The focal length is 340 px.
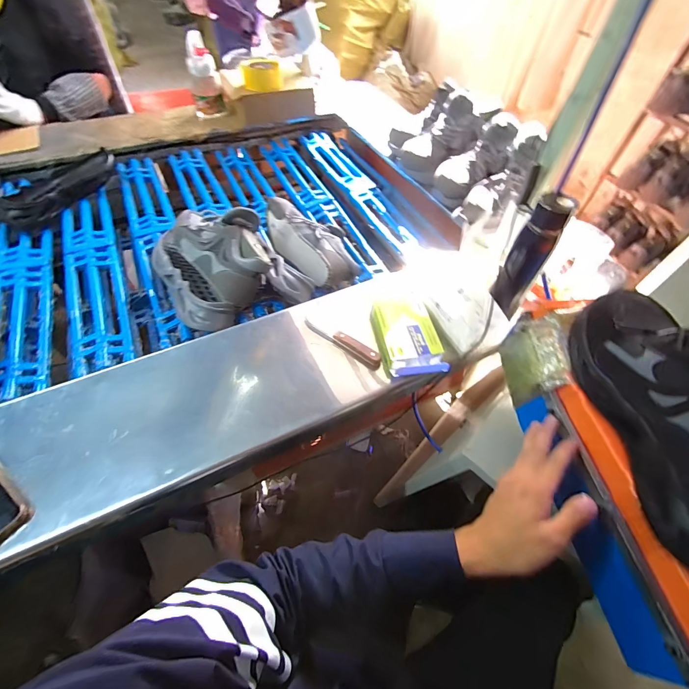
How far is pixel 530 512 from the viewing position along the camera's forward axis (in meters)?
0.339

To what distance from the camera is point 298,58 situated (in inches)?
46.07

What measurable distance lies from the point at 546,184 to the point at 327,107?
91.5 cm

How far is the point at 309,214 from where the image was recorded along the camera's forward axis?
932 millimetres

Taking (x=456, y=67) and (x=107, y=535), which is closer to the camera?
(x=107, y=535)

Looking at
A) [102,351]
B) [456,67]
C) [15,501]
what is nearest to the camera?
[15,501]

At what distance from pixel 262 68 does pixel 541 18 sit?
1.542 m

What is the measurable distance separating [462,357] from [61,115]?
1421 mm

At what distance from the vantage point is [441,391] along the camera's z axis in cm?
132.1

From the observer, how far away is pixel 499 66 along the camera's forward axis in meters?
1.865

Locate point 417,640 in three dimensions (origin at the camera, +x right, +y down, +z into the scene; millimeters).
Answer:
(104, 420, 485)

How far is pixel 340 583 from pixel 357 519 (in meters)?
0.829

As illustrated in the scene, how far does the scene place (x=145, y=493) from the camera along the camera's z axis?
0.448m

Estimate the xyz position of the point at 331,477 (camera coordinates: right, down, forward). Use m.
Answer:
(-0.043, 0.460, 1.186)

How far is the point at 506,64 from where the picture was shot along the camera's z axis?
1.825m

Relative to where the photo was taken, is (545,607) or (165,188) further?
(165,188)

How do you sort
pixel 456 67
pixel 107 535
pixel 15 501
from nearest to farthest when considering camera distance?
1. pixel 15 501
2. pixel 107 535
3. pixel 456 67

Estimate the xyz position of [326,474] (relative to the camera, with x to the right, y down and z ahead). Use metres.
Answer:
(-0.062, 0.452, 1.186)

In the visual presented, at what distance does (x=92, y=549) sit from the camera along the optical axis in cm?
75.2

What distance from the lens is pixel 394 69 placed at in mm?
2188

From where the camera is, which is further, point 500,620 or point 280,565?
point 500,620

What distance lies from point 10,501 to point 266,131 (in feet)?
3.781

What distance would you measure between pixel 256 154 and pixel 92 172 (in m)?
0.470
